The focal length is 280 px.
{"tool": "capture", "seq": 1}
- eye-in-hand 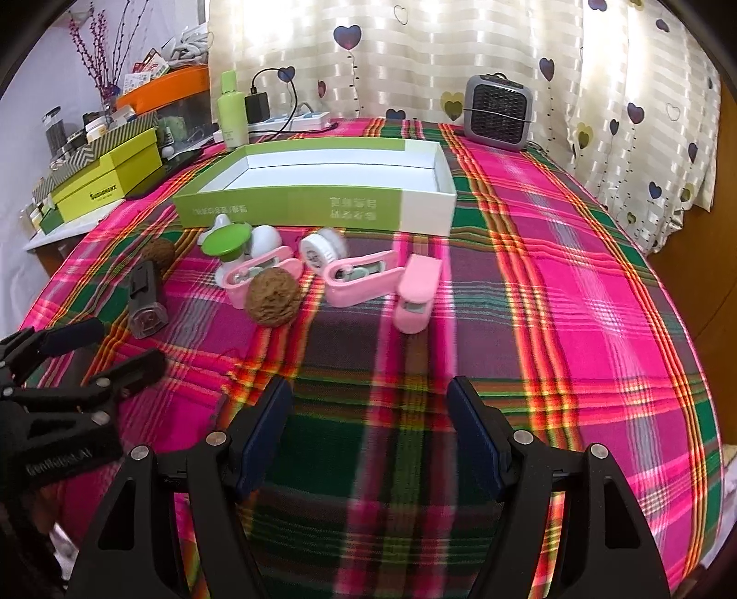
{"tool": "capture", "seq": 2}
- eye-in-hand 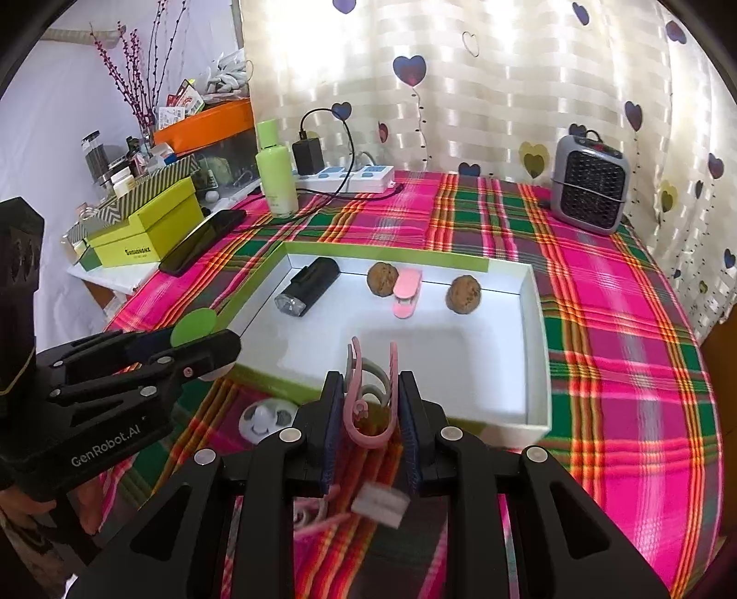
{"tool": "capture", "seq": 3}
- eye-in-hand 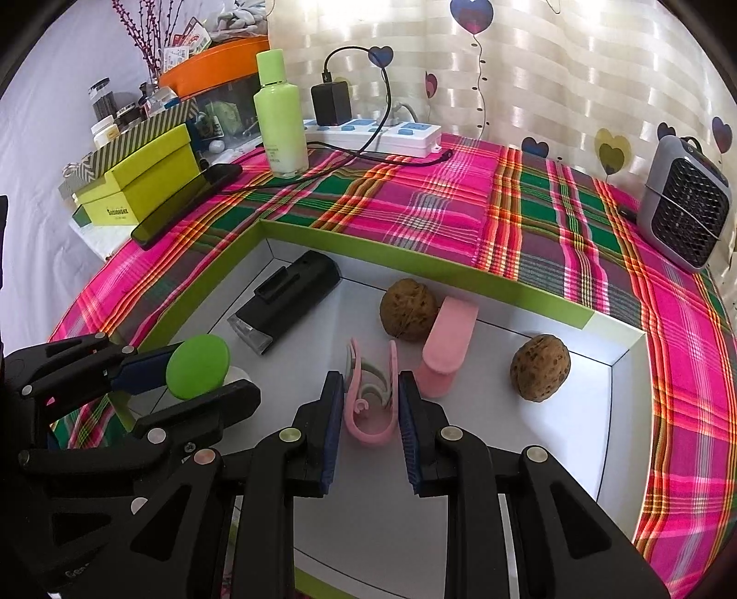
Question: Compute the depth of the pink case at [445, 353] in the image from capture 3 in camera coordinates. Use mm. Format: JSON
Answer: {"answer_mm": 113}

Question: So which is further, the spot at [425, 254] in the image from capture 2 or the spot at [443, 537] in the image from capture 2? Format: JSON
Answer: {"answer": "spot at [425, 254] in the image from capture 2"}

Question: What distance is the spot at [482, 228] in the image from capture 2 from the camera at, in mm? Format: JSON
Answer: {"answer_mm": 321}

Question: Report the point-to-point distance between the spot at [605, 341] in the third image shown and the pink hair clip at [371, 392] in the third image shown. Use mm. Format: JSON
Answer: {"answer_mm": 125}

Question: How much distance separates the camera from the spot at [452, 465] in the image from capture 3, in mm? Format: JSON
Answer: {"answer_mm": 69}

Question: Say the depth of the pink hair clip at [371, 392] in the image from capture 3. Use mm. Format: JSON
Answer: {"answer_mm": 122}

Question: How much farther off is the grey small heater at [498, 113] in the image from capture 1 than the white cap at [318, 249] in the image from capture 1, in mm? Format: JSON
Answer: {"answer_mm": 193}

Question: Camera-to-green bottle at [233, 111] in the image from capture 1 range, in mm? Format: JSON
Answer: {"answer_mm": 353}

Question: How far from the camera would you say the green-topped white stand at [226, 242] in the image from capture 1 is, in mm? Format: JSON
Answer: {"answer_mm": 156}

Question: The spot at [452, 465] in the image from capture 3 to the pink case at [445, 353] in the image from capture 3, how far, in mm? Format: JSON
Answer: {"answer_mm": 52}

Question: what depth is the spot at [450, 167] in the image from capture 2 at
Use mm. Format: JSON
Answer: {"answer_mm": 487}

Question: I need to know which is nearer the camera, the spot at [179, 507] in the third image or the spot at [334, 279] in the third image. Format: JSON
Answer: {"answer": "spot at [179, 507] in the third image"}

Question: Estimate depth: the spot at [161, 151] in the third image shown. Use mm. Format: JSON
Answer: {"answer_mm": 281}

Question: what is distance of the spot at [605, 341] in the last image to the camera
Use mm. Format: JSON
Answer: {"answer_mm": 109}

